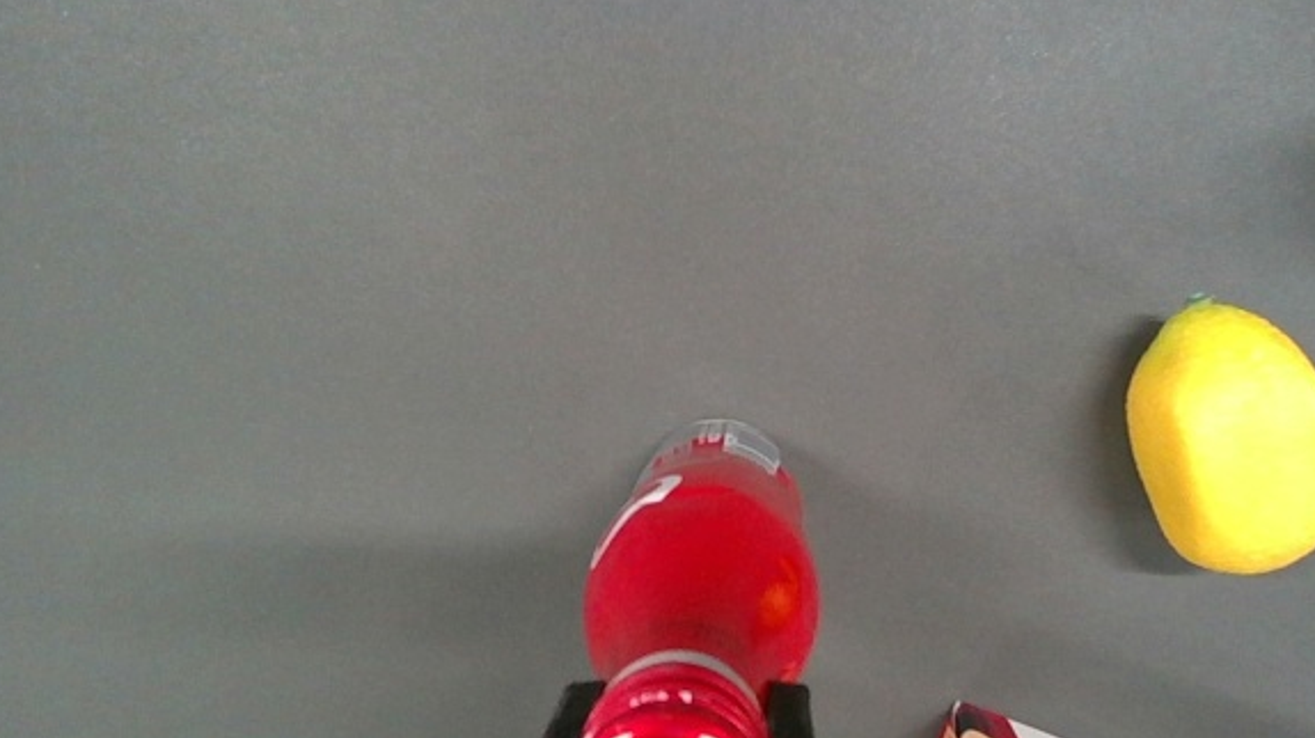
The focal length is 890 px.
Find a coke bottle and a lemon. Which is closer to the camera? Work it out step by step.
Coke bottle: at (702, 601), depth ~ 16.3 cm
Lemon: at (1231, 411), depth ~ 24.8 cm
Comparison: 16.3 < 24.8
Closer: coke bottle
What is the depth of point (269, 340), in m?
0.30
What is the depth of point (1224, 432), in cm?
24.9
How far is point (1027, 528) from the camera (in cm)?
30.0
